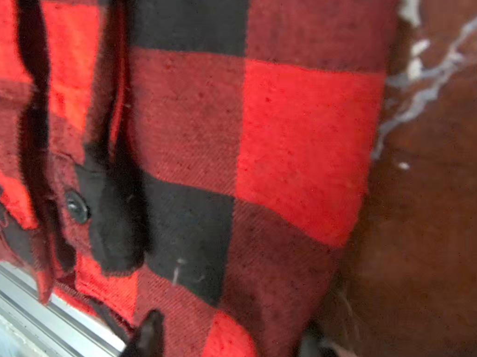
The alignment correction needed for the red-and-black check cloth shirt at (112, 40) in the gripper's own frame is 3 cm to the left and 7 cm up.
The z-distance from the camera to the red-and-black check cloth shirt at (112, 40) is 9 cm.
